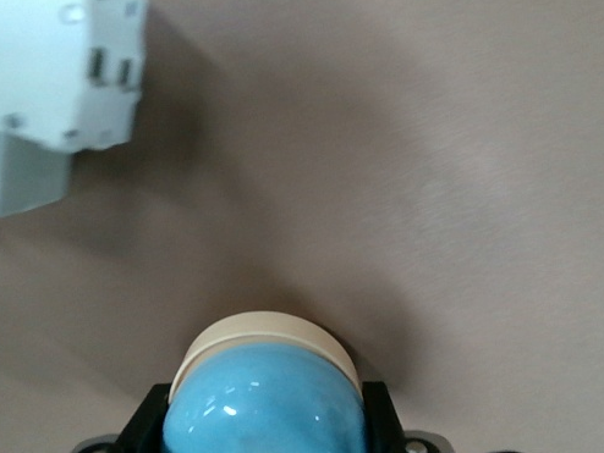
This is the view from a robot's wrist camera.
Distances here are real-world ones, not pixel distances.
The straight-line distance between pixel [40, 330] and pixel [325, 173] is 107 mm.
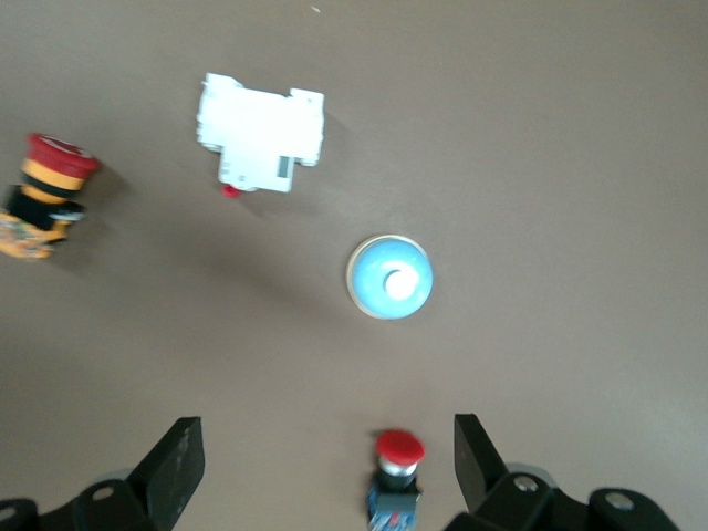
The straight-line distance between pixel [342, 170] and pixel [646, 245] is 261 mm.
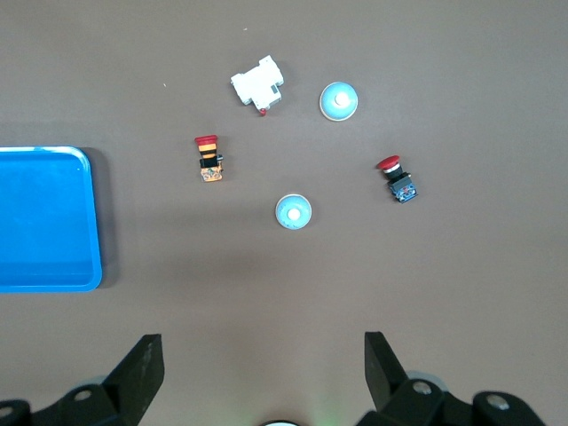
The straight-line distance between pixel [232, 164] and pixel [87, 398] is 530 mm.
